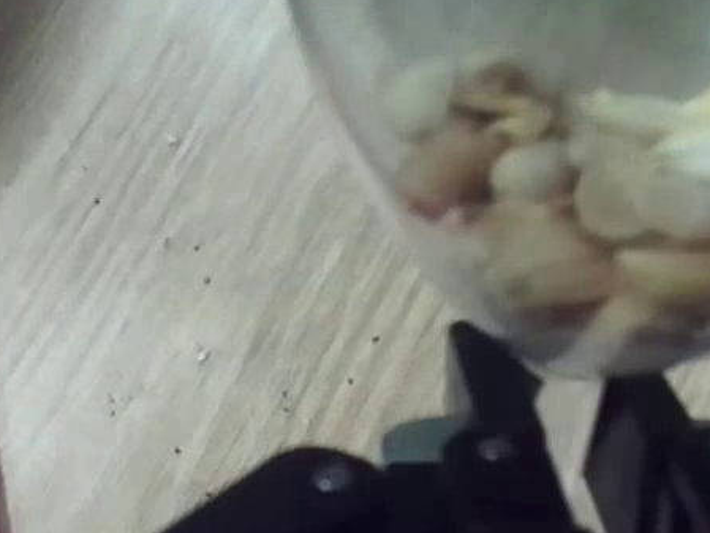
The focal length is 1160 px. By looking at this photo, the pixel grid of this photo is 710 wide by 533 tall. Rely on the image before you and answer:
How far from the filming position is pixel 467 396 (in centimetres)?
14.9

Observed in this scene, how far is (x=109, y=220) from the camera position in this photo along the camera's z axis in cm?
29.7

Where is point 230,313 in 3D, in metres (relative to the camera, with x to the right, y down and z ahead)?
(-0.031, 0.012, 0.288)

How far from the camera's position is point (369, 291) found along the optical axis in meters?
0.28

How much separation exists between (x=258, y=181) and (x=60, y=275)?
5.6 cm

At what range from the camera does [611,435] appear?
6.05 inches

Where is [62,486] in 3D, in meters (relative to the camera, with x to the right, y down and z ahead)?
(-0.072, 0.054, 0.284)

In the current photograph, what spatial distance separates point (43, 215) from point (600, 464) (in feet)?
0.61

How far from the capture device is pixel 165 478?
28.1 cm

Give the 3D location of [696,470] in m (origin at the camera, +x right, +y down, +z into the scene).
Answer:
(0.037, 0.022, 0.125)

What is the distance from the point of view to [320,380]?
0.28 m

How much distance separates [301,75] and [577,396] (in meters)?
0.11

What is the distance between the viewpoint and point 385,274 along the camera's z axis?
11.18 inches

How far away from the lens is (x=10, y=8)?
12.38 inches

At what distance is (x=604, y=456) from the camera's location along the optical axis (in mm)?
158
